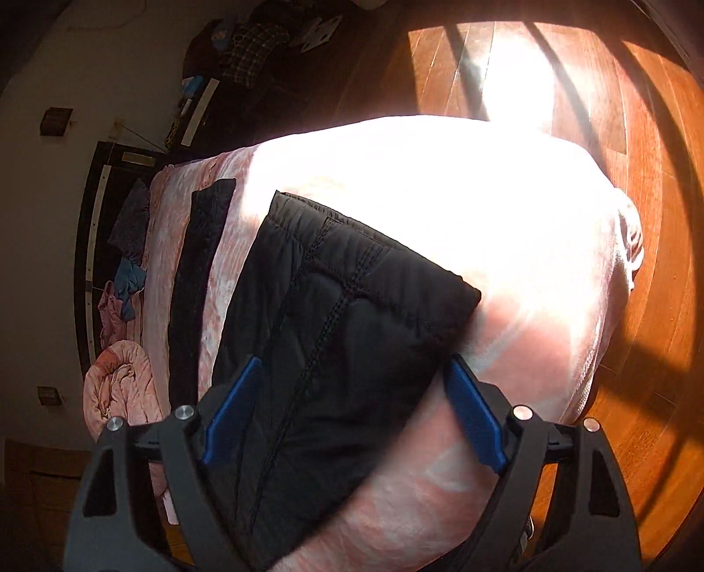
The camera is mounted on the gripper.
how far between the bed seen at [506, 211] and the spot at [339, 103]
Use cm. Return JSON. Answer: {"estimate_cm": 108.4}
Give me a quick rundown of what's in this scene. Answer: A two-jawed gripper with blue pads is over a dark quilted garment laid out on a bed with a pink and white cover. Another dark folded item lies next to it, and a pink bedding roll sits near the head end. The room has a wooden floor with sunlight falling across it.
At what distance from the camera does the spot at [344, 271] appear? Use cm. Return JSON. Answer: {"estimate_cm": 13.6}
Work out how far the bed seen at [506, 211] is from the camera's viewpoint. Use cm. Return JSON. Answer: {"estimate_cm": 10.5}
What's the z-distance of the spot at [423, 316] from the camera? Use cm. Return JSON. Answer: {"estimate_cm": 10.1}
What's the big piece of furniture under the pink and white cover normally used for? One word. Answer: Sleeping
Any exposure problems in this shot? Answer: Yes, strong sunlight blows out part of the bed cover and a patch of the floor, while the room's edges stay dark.
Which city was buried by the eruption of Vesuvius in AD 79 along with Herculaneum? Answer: Pompeii was buried in that eruption.
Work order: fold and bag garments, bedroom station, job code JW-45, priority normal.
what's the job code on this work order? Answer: The job code is JW-45.
